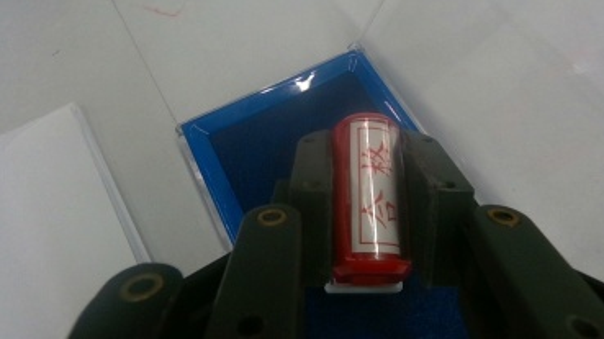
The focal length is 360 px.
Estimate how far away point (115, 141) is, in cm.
15.4
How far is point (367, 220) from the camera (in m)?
0.081
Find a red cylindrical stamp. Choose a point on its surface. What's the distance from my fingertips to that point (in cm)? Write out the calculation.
Where the fingertips would meet: at (361, 162), depth ≈ 11.2 cm
Red cylindrical stamp: at (370, 264), depth ≈ 7.7 cm
Forward = object depth − fingertip depth = 7.7 − 11.2 = -3.5 cm
Right of the fingertips ≈ -0.1 cm
Down from the fingertips ≈ 2.0 cm
Straight-line distance = √(forward² + right² + down²) = √((-3.5)² + (-0.1)² + 2.0²) = 4.0 cm
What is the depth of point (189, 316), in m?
0.061
